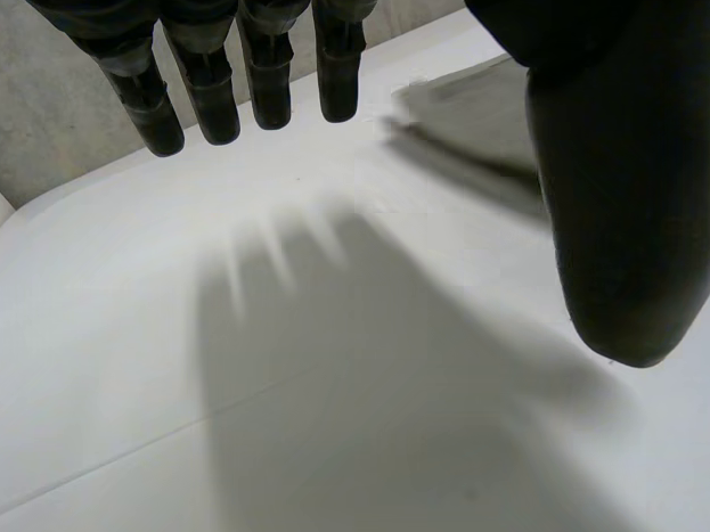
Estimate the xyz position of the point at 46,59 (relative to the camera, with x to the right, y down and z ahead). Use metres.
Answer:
(-0.365, -0.244, 0.527)

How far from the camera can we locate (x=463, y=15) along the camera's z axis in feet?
1.978

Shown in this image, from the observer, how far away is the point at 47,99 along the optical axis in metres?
0.546

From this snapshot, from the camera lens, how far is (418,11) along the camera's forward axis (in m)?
0.628

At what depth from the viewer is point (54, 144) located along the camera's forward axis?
1.868 feet

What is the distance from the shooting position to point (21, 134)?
0.555 m

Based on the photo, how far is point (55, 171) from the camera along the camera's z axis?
58.4 cm

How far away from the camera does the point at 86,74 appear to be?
54.6 cm

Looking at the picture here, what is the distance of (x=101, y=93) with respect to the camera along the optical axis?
56.0 centimetres

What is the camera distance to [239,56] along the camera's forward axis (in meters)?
0.583

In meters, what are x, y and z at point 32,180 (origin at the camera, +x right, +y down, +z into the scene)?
(-0.422, -0.112, 0.581)
